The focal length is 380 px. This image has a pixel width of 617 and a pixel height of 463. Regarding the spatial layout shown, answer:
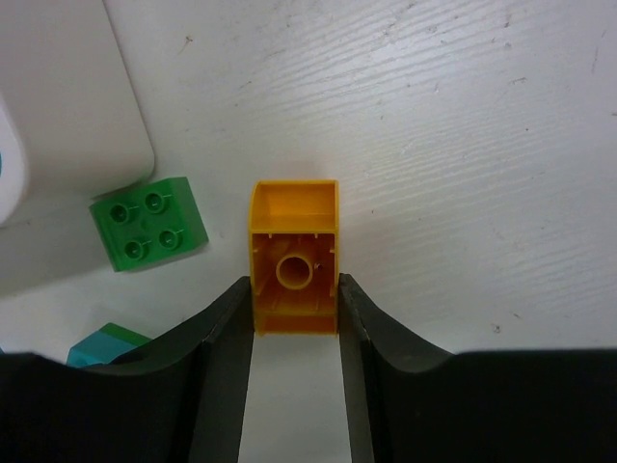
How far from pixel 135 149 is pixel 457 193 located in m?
0.136

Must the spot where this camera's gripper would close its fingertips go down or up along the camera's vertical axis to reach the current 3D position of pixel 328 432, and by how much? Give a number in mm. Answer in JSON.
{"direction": "down", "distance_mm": 82}

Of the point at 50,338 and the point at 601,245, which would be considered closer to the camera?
the point at 601,245

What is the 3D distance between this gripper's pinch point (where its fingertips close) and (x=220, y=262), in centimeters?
4.9

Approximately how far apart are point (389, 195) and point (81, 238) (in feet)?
0.487

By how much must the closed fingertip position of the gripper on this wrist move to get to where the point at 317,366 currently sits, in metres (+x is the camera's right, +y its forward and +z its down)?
(0.009, 0.038, 0.046)

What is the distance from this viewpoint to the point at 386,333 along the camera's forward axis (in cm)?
8.7

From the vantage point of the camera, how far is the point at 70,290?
0.189 metres

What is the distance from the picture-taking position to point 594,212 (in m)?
0.166

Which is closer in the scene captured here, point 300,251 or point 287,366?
point 300,251

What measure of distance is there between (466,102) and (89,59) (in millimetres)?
146

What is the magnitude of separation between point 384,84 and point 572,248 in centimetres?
11.2

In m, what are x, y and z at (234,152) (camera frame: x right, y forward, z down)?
(-0.034, 0.171, -0.036)

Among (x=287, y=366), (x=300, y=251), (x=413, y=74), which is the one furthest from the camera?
(x=287, y=366)

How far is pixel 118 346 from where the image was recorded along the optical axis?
0.173 meters

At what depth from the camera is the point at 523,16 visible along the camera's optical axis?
0.506ft

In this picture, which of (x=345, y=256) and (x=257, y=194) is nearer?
(x=257, y=194)

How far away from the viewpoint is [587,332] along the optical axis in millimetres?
177

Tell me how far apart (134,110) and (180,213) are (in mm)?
48

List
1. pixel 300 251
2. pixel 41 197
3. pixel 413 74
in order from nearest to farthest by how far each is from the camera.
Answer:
pixel 41 197 → pixel 300 251 → pixel 413 74

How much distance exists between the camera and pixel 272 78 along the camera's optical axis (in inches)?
6.42

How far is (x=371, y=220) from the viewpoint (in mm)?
173

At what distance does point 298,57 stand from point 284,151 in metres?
0.040

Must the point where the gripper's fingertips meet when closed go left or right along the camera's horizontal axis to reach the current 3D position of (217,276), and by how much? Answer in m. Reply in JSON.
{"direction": "left", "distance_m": 0.039}

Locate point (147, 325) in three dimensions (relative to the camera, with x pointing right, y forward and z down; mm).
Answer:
(-82, 189, 46)

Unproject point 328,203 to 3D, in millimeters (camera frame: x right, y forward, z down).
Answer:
(7, 148, -12)

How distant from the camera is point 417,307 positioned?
17.9 centimetres
